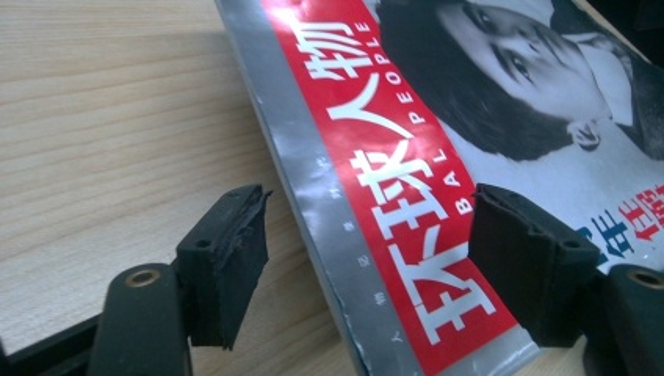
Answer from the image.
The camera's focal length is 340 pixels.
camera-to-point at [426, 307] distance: 99 mm.
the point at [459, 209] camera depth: 104 mm.
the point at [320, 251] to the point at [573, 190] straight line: 116 mm.
